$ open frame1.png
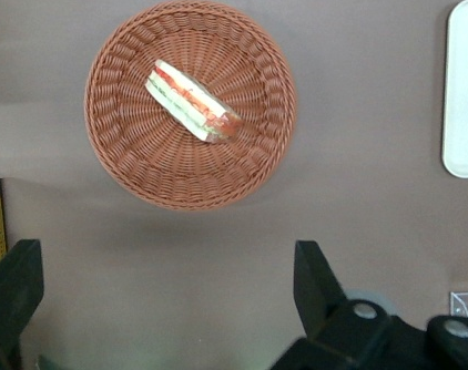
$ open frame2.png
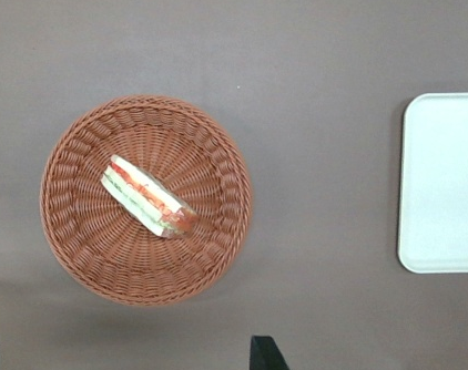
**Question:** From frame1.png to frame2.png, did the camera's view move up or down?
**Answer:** up

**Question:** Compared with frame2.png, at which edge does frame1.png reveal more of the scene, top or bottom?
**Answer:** bottom

